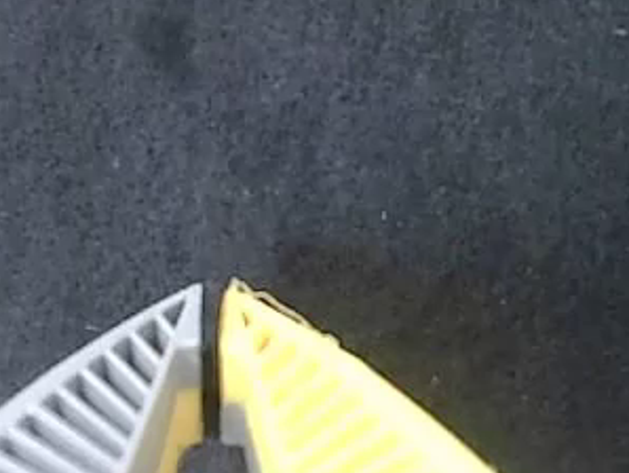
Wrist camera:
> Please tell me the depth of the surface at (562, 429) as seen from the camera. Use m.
0.147 m
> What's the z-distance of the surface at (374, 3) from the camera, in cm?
14.8 cm
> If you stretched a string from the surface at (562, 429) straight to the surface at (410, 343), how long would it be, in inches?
1.0 in
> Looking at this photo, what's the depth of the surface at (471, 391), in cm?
14.8 cm
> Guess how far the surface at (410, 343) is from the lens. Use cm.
14.8 cm
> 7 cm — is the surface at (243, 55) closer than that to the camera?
no
